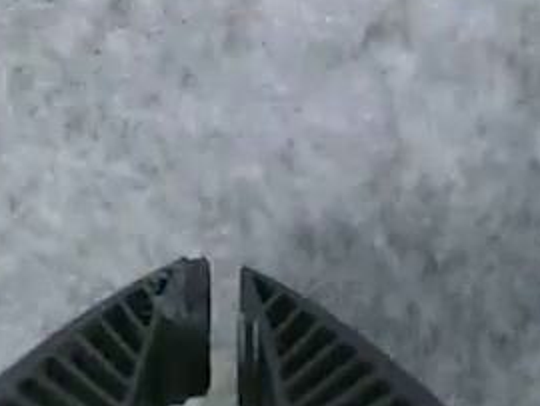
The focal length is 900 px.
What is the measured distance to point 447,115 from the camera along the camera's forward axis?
17.0 centimetres

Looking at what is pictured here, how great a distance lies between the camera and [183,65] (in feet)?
0.565

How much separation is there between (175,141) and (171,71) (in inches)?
0.56

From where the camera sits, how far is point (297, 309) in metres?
0.120

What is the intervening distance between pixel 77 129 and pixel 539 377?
9.4cm

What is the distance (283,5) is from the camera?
17.5 cm

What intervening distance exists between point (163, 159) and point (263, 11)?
0.036 metres

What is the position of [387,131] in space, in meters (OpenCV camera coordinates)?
(0.022, -0.014, 0.169)

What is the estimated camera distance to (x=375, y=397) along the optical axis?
4.20 inches

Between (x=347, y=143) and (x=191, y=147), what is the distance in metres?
0.029

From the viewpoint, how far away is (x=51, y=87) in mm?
171

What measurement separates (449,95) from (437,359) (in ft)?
0.162

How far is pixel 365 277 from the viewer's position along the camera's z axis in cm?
16.2

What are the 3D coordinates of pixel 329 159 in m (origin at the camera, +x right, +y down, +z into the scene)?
(0.011, -0.008, 0.168)

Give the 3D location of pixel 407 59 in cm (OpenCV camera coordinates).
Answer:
(2.6, -2.8, 17.2)

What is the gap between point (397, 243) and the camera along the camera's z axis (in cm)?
16.4

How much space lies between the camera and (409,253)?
0.535 ft
